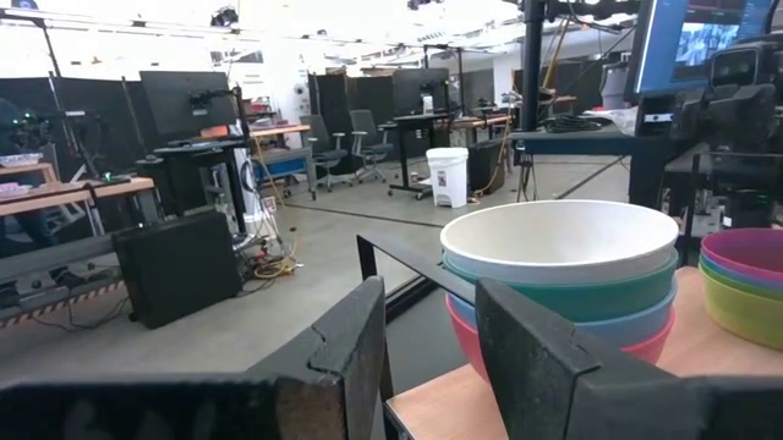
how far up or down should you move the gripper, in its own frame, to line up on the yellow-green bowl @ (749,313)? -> 13.0 centimetres down
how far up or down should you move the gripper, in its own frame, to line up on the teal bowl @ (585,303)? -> 6.6 centimetres down
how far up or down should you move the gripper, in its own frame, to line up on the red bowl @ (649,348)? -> 9.9 centimetres down
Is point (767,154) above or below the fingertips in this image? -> above
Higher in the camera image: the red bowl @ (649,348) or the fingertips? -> the fingertips
